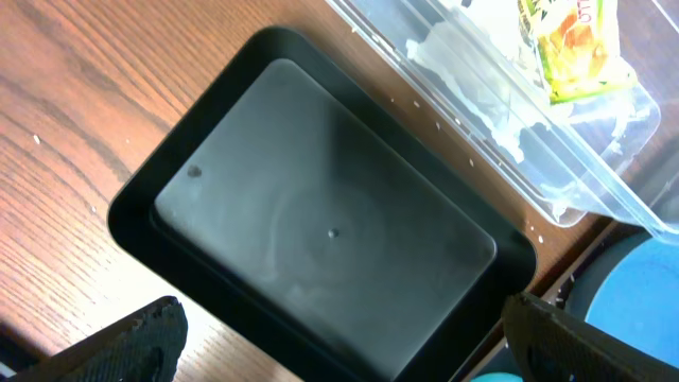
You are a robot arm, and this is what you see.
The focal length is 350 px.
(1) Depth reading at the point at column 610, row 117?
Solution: Roughly 0.298 meters from the viewpoint.
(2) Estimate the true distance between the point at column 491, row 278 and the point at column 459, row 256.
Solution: Approximately 0.033 meters.
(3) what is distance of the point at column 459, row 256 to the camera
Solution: Depth: 0.293 meters.
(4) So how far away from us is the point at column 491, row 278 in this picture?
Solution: 0.291 meters or so.
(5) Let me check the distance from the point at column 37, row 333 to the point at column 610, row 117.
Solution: 0.501 meters or so.
